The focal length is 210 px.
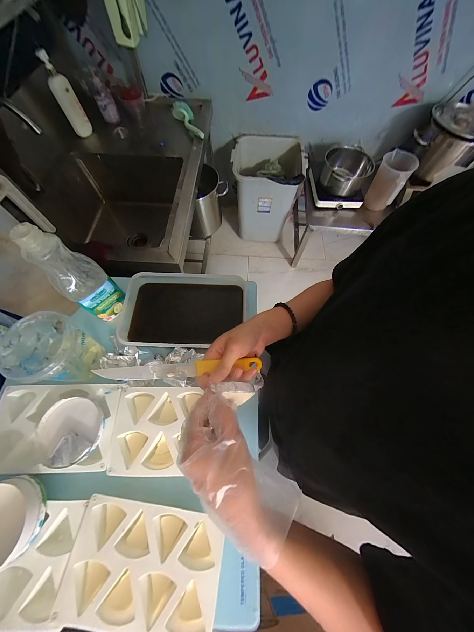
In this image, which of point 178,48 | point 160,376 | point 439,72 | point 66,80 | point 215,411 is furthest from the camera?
point 439,72

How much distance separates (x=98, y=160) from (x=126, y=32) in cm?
44.6

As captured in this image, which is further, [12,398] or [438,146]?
[438,146]

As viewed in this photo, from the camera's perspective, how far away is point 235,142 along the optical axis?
1279 millimetres

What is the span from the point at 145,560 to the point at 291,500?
287 millimetres

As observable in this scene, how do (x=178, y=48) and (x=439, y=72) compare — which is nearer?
(x=178, y=48)

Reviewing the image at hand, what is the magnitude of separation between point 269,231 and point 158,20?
1.075 m

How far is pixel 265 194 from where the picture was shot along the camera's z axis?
122.2cm

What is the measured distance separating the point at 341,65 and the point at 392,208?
81.0 centimetres

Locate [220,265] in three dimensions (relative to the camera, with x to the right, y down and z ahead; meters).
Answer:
(-0.117, -0.357, 1.467)

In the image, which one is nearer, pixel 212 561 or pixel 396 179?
pixel 212 561

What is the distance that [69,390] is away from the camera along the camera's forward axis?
408 mm

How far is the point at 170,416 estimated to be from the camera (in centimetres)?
40.8

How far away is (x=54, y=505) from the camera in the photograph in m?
0.338

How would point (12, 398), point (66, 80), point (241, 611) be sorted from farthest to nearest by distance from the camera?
1. point (66, 80)
2. point (12, 398)
3. point (241, 611)

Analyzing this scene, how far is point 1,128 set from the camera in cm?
44.3

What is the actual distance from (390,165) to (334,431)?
4.675 ft

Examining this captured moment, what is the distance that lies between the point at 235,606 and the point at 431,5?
2.213 meters

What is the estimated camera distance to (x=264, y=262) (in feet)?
5.028

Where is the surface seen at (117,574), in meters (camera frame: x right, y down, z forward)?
(-0.178, 0.386, 0.310)

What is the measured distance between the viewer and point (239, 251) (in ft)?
5.116

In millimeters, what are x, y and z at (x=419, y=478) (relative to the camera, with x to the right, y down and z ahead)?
(293, 261, 334)

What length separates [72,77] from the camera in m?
0.850
